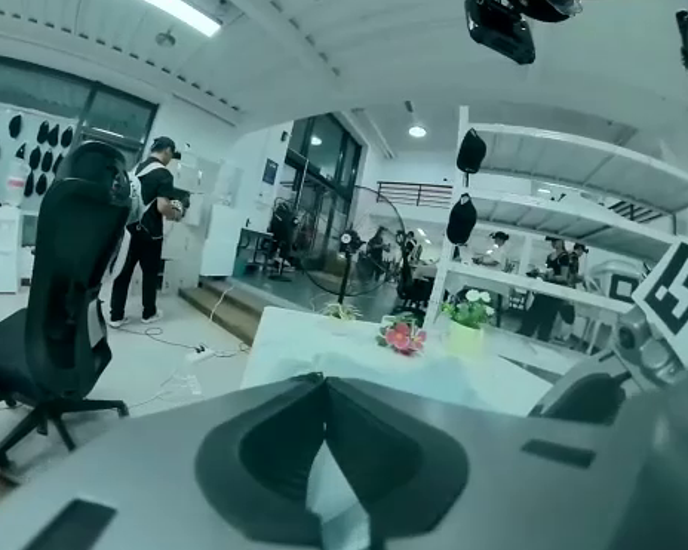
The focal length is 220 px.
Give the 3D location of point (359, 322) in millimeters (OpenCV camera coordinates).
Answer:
(50, 149, 695)

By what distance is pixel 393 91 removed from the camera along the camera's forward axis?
1.857m

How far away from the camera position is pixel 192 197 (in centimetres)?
230.9

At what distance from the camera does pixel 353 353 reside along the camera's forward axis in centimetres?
45.6

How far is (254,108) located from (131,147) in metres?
1.869

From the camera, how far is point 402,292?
2.781 metres

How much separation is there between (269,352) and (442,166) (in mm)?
7221

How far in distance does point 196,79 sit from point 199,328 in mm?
3151

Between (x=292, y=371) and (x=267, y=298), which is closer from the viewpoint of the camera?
(x=292, y=371)

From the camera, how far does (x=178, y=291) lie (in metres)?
2.396

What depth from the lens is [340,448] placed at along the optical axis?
88 mm

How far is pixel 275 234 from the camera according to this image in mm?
4137

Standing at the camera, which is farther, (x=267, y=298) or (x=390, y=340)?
(x=267, y=298)

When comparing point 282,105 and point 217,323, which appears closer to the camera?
point 217,323

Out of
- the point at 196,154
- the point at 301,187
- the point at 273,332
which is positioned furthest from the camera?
the point at 301,187

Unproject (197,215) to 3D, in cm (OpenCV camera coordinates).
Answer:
(-182.7, -75.0, 242.4)

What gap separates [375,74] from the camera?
71.41 inches

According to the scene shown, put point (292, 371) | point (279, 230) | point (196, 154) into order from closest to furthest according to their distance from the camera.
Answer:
point (292, 371) < point (196, 154) < point (279, 230)

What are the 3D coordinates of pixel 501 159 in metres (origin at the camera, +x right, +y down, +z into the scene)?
(1.166, -0.828, 1.362)

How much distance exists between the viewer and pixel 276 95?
7.903 ft

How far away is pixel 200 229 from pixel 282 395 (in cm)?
314.4

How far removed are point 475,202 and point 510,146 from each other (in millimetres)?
506

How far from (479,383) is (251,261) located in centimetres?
391.3
